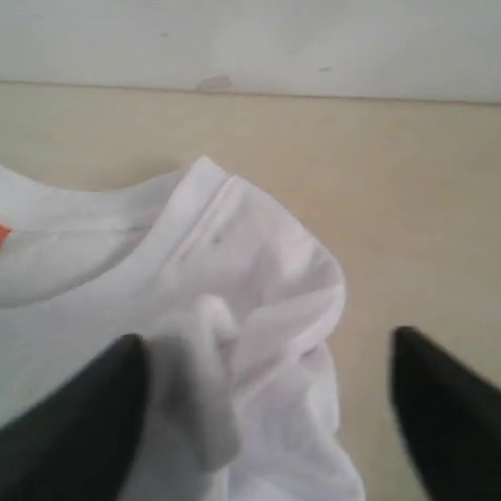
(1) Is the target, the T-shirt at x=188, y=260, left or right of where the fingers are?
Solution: Left.
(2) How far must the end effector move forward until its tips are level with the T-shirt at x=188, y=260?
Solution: About 8 centimeters.
